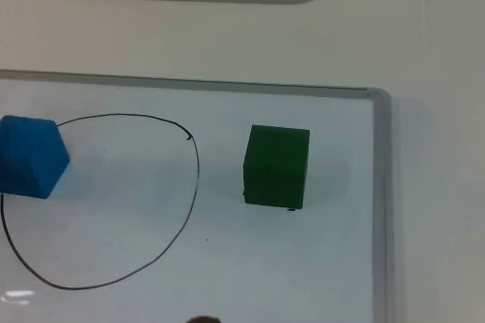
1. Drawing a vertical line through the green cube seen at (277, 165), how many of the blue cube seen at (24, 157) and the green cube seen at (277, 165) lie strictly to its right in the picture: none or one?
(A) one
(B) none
(B) none
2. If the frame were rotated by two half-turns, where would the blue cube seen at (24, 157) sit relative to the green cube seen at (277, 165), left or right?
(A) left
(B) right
(A) left
